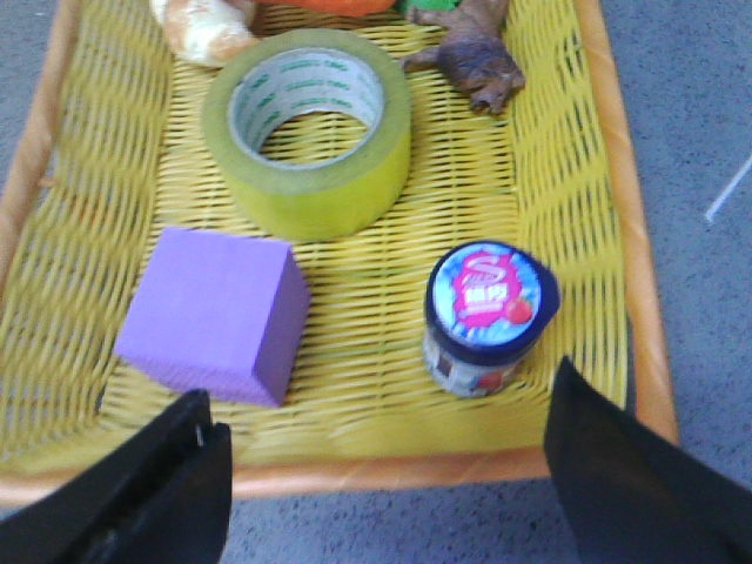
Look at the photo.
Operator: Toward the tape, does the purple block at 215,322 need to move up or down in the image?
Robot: up
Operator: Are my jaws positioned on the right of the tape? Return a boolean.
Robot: true
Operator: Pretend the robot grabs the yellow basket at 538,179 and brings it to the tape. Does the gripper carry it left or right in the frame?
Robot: left
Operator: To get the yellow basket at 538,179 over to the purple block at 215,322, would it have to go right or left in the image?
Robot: left
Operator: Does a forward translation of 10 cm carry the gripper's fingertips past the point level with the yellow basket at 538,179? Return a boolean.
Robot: false
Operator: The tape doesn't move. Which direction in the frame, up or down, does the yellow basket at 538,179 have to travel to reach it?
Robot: up
